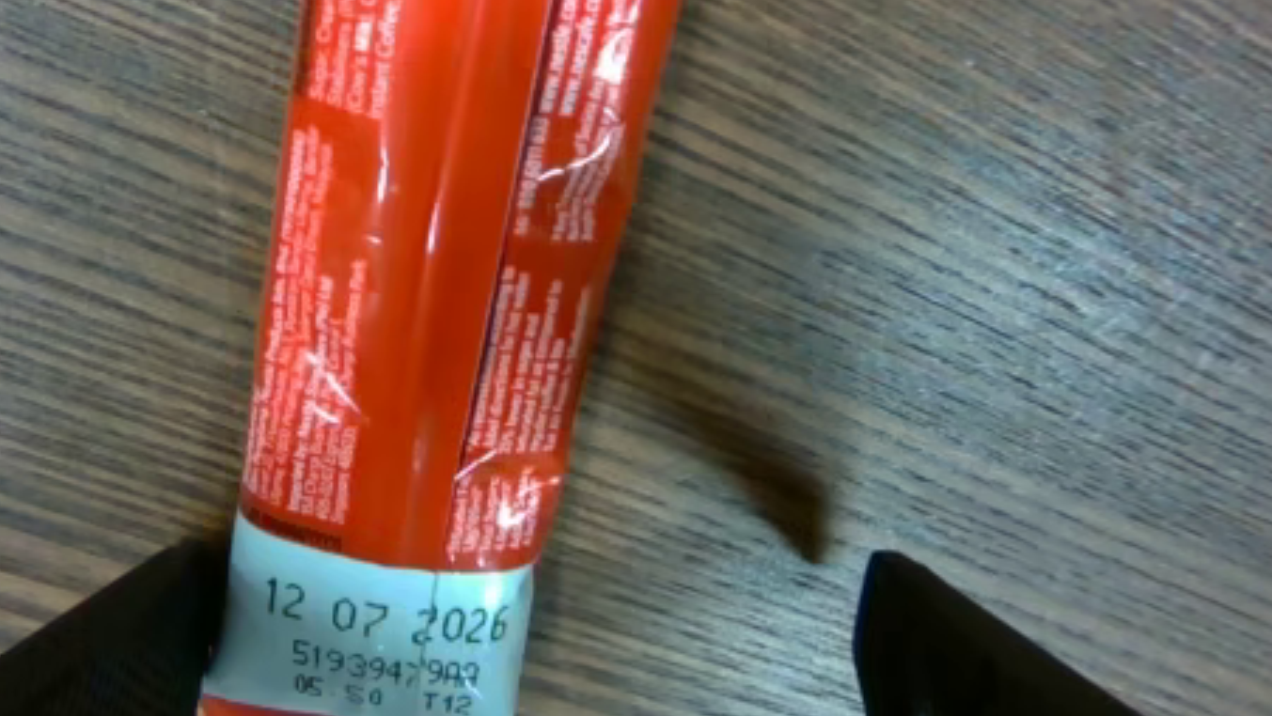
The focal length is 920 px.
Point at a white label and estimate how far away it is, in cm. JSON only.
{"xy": [368, 644], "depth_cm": 8.4}
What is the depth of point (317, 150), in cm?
7.2
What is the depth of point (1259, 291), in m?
0.094
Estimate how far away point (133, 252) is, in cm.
8.4
